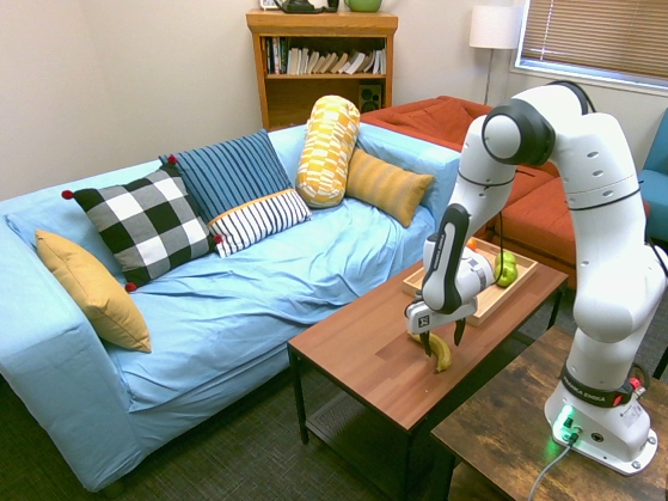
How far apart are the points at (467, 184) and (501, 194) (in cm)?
6.8
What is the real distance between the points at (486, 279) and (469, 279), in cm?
5.9
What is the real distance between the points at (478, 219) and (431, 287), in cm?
18.5
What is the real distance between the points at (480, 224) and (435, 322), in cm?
35.5
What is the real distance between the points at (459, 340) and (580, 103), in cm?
68.2
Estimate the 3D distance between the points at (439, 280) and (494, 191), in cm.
21.8
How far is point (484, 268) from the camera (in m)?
1.07
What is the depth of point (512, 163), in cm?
89.3
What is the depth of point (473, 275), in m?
1.05
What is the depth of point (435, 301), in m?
1.04
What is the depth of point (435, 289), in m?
1.03
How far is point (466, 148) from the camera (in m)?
0.91
